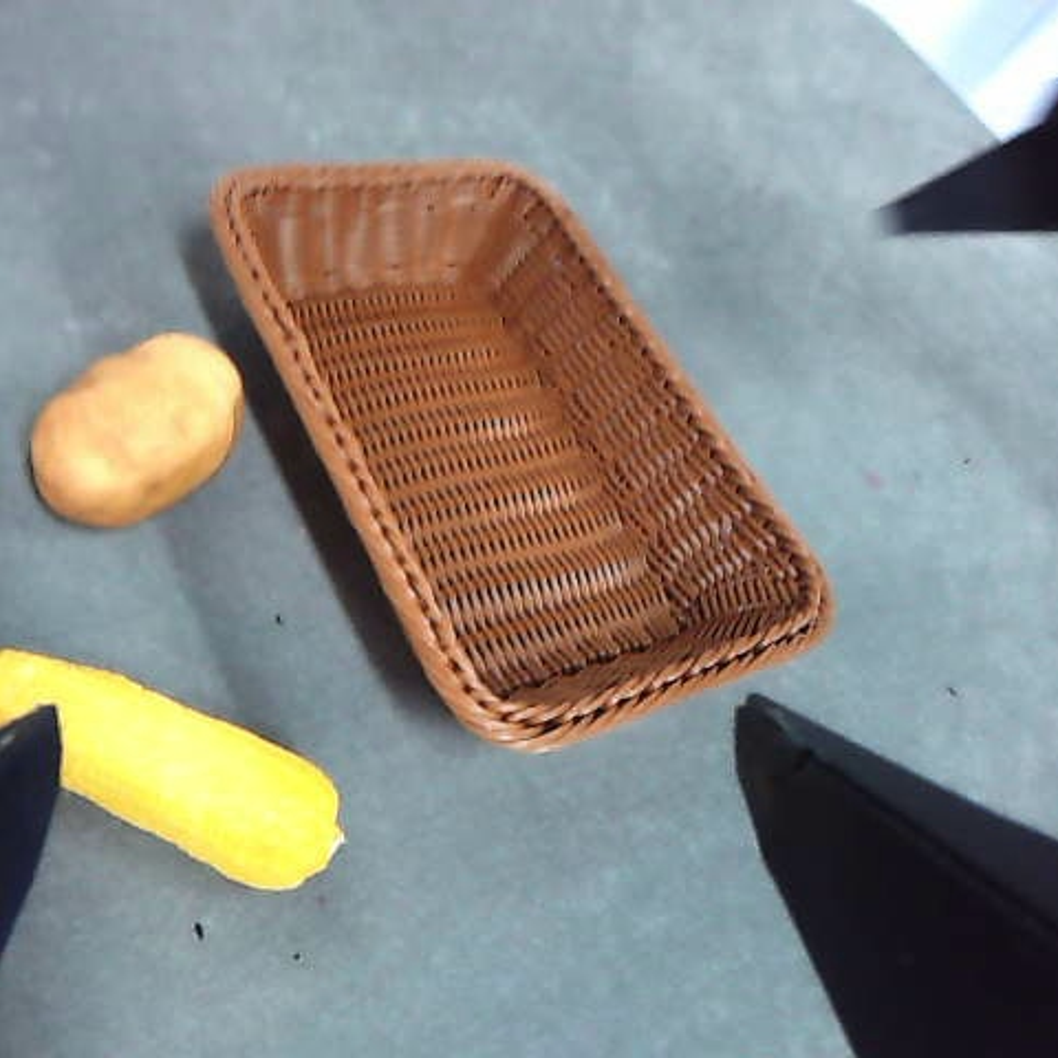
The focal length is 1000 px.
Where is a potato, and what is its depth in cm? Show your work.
Pixel: (144, 428)
Endpoints: (36, 481), (241, 379)
Size in the image = √((241 − 36)² + (481 − 379)²) = 229 px
Actual size ≈ 9.1 cm
Depth = focal length × actual size ÷ size in the image = 1000 × 9.1 ÷ 229 = 39.7 cm
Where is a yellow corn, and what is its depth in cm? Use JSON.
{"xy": [137, 743], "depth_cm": 32.5}
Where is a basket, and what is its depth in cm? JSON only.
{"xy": [585, 556], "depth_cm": 47.4}
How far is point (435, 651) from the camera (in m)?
0.356
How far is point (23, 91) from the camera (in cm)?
53.8
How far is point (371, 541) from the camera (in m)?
0.376
